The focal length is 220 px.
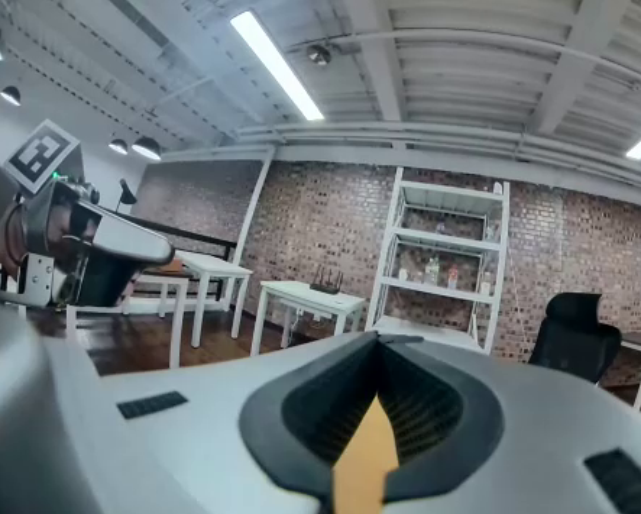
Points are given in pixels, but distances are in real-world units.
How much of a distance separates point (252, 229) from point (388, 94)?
253.1cm

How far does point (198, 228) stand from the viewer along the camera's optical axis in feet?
13.212

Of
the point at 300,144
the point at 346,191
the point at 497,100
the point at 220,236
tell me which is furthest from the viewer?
the point at 220,236

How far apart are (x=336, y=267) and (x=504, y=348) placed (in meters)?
2.016

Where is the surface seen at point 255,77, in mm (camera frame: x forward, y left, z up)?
(2207, 923, 2123)

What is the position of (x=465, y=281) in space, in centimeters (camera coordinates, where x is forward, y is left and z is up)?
(188.5, -142.2, -28.8)

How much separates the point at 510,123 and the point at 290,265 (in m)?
3.152

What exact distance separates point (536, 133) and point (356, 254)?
2318mm

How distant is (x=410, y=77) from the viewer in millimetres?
1552

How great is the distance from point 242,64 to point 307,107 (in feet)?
3.732

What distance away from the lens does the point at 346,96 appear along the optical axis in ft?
7.003

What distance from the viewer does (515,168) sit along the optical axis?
1.658 metres

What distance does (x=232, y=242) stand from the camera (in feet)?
10.506

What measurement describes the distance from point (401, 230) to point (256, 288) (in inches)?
85.53

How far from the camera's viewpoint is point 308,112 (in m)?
1.799

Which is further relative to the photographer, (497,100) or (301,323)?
(301,323)

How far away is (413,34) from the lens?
0.857 metres

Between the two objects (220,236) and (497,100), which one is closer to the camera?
(497,100)

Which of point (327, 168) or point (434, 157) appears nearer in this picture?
point (434, 157)

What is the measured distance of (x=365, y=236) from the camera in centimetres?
243.9

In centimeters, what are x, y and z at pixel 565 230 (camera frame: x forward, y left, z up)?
(139.0, -252.5, 18.6)

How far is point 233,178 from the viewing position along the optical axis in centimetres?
376.2

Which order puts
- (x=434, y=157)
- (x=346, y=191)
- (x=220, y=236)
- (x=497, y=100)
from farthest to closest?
(x=220, y=236)
(x=346, y=191)
(x=434, y=157)
(x=497, y=100)
